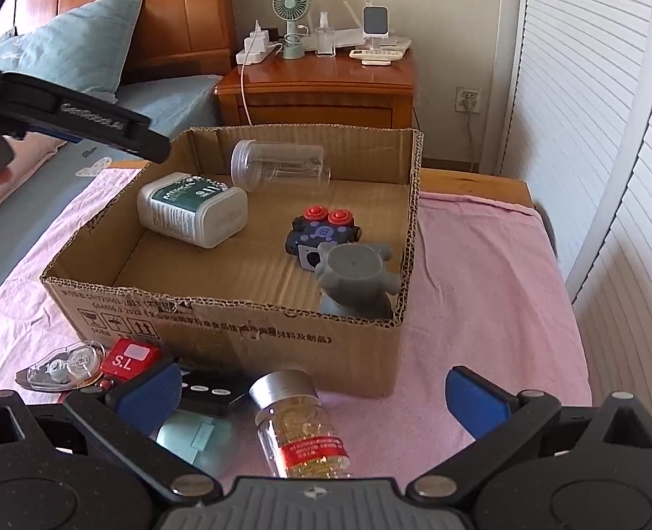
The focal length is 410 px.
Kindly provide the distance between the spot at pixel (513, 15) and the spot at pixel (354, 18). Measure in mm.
Roughly 483 mm
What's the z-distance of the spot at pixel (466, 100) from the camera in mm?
Roughly 1211 mm
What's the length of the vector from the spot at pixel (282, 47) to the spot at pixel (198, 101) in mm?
Roughly 337 mm
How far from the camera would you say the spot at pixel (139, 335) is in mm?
Roughly 259 mm
